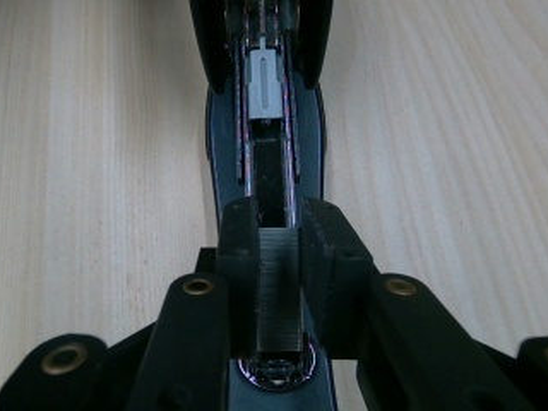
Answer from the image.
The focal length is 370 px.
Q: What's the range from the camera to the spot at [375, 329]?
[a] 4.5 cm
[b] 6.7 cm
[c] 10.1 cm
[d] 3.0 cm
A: b
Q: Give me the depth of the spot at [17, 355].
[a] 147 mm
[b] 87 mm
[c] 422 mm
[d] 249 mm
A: a
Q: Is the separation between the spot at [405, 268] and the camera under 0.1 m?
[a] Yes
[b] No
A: b
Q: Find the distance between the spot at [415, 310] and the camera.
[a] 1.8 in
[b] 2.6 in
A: b
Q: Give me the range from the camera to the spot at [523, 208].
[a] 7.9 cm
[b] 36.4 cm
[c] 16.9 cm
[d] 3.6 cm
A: c
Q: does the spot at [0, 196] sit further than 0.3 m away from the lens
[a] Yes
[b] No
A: b
